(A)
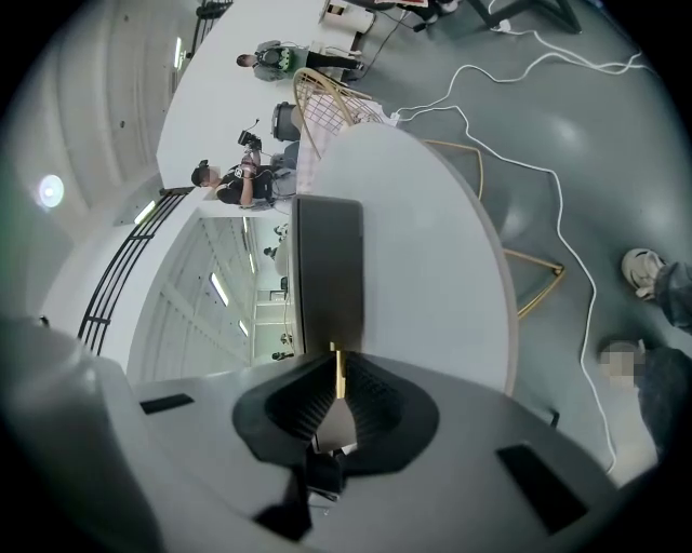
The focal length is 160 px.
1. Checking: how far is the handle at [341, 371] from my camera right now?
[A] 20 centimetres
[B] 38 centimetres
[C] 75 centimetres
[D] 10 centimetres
[D]
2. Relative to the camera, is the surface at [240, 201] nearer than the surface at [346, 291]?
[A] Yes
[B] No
[B]
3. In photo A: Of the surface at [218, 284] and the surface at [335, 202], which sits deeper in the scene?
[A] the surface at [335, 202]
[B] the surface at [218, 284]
[B]
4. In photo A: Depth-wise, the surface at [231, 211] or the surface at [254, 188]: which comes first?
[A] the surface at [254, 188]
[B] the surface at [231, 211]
[A]
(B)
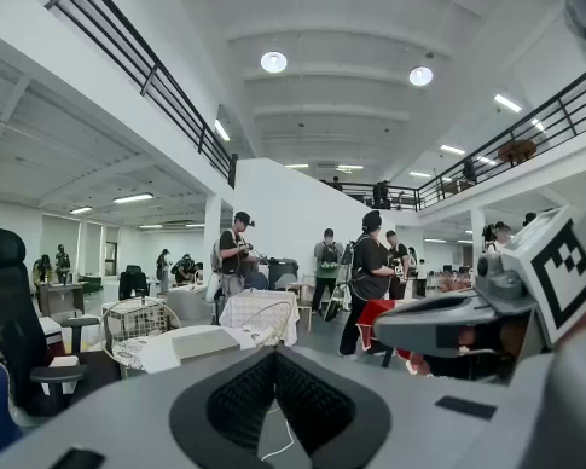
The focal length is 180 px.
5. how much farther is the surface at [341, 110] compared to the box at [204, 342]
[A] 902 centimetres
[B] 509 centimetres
[B]
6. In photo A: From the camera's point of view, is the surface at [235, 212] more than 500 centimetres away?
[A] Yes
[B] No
[B]
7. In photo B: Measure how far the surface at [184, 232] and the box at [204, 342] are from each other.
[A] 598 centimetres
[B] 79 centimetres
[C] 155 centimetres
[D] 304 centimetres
[A]
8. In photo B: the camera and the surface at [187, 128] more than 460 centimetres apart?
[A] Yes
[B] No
[B]
